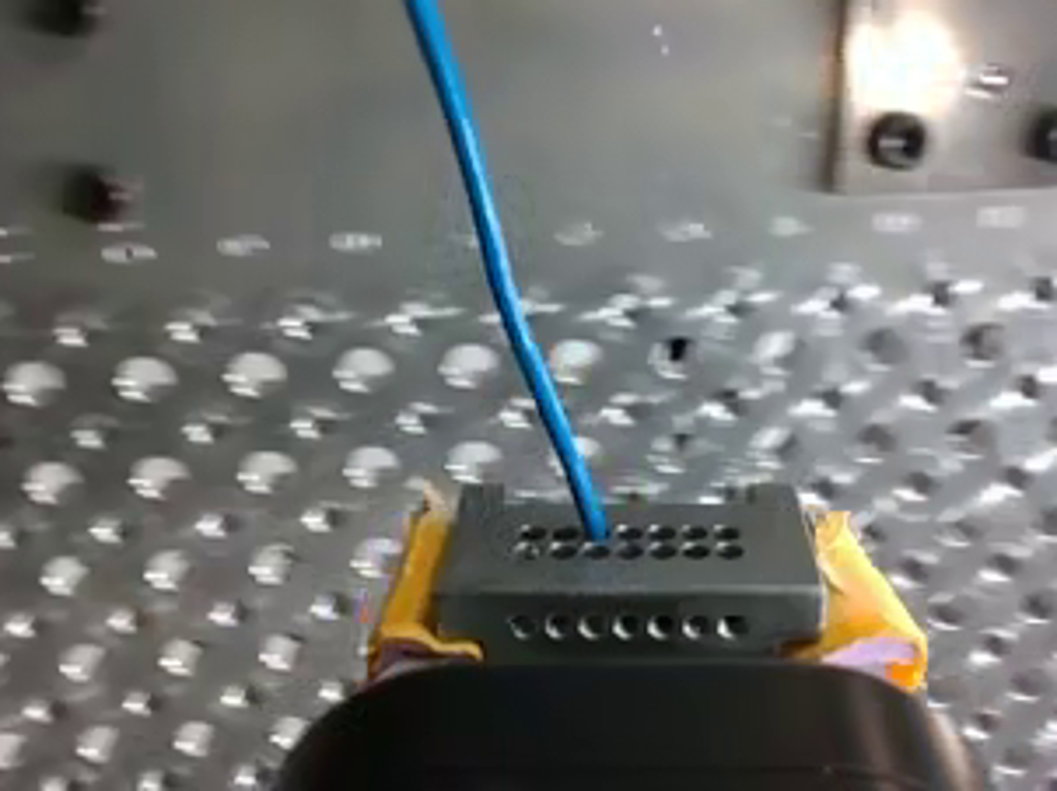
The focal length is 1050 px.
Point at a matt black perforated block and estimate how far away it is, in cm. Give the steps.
Position in the image: (701, 582)
Edge pixels: (442, 572), (817, 572)
Size in pixels = 817 − 442 = 375 px
Real size ≈ 3.9 cm
Depth = focal length × real size ÷ size in pixels = 1050 × 3.9 ÷ 375 = 10.9 cm
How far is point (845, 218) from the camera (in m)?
0.20
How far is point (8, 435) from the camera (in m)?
0.20
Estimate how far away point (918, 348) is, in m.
0.21
